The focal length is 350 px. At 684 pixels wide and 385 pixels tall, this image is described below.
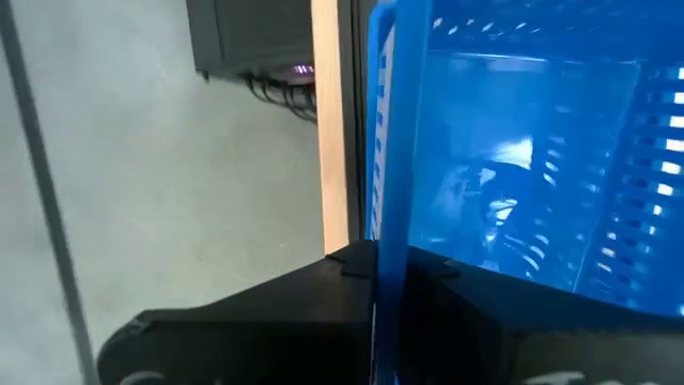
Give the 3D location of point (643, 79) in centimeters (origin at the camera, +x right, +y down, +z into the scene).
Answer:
(15.4, -6.0, 17.7)

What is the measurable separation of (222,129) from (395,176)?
1129 mm

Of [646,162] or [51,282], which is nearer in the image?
[646,162]

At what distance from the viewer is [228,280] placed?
1.205 meters

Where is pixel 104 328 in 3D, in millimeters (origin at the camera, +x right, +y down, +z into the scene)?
(-932, 514, 1325)

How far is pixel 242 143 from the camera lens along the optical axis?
3.625ft

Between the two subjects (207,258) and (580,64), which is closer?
(580,64)

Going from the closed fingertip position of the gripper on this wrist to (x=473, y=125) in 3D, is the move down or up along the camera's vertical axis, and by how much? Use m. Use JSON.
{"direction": "up", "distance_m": 0.055}

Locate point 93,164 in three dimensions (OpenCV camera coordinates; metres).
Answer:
(-0.876, -0.111, 1.194)

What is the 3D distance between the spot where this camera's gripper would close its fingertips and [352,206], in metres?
0.086

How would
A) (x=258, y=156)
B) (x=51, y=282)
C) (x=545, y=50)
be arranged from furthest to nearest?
(x=51, y=282) → (x=258, y=156) → (x=545, y=50)

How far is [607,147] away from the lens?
0.616ft

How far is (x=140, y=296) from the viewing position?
127.2cm

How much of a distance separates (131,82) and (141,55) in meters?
0.096

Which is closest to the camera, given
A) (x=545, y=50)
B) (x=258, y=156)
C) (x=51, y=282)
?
(x=545, y=50)

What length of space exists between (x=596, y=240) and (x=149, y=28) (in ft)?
4.179

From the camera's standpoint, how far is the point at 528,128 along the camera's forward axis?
7.16 inches

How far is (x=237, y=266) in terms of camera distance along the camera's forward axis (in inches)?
46.85

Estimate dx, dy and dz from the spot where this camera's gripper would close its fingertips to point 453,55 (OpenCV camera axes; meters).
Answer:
(0.043, -0.088, 0.058)

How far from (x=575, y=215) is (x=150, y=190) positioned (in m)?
1.272

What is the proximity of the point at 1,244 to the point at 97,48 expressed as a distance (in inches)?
34.21

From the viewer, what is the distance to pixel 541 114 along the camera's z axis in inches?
7.10

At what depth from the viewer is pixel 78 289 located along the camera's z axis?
130.8 centimetres

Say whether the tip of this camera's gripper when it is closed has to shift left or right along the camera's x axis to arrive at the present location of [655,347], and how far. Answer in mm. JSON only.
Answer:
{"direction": "right", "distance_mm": 22}

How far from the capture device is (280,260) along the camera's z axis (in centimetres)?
116.3

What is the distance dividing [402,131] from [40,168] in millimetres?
1601

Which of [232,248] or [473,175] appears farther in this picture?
[232,248]
